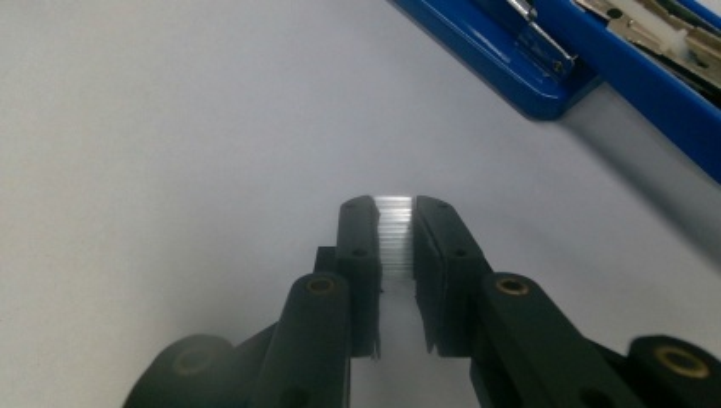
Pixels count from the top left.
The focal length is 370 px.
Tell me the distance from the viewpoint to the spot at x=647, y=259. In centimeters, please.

11.5

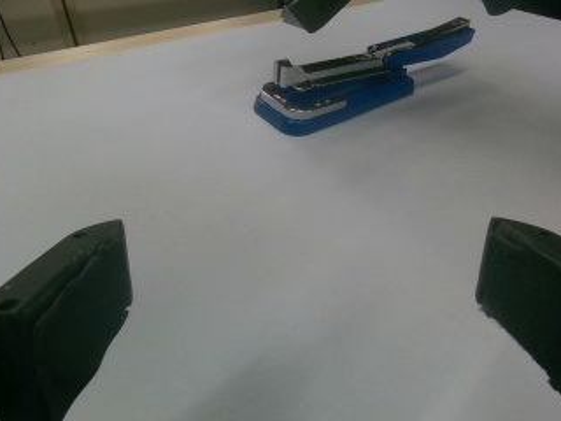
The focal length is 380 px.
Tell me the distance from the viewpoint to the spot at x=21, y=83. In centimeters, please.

30.4

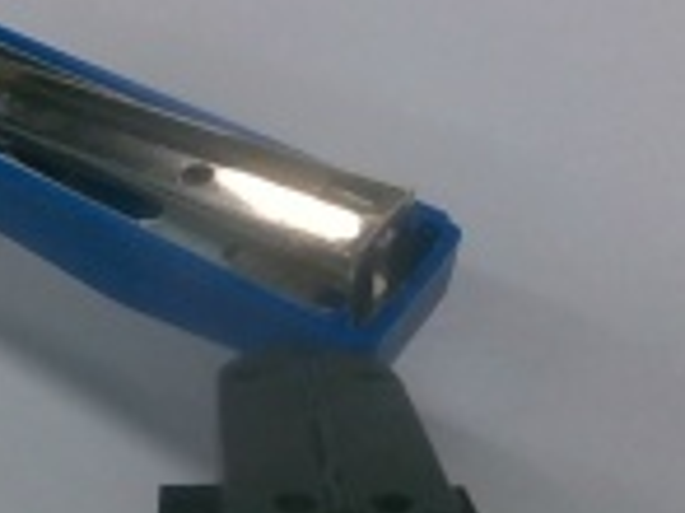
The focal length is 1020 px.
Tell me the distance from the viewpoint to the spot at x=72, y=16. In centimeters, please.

21.2

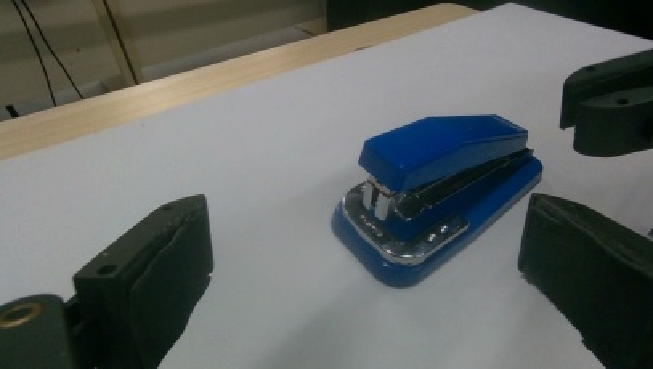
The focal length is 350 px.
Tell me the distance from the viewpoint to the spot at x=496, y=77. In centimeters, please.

31.8

